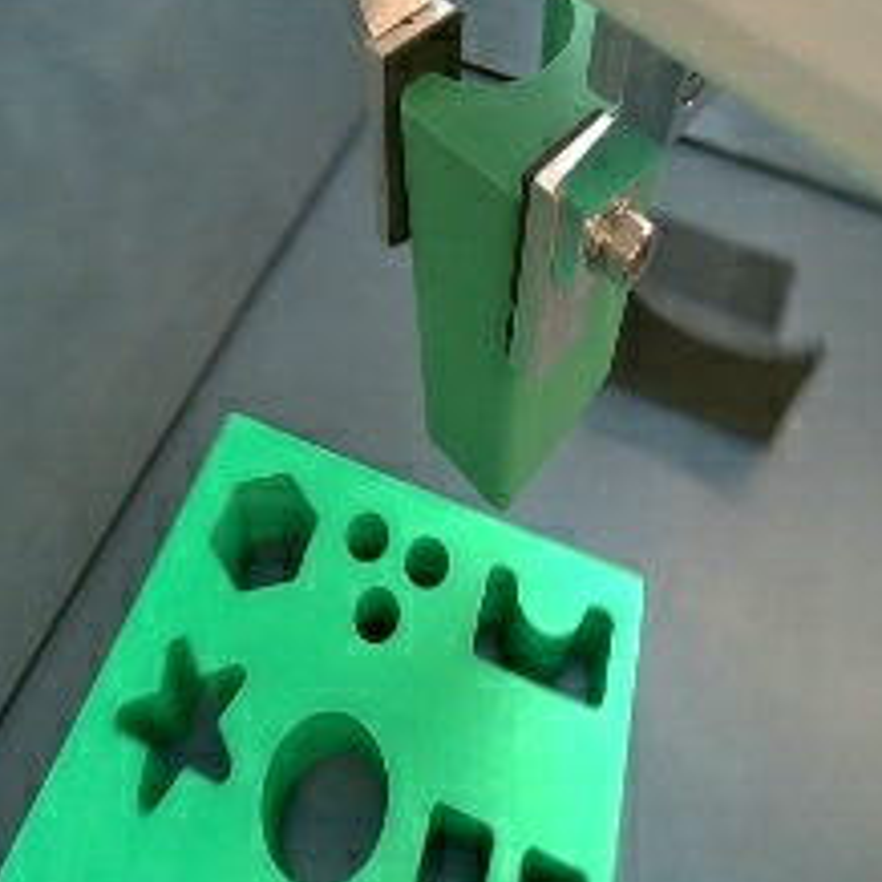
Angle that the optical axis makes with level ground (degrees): 56 deg
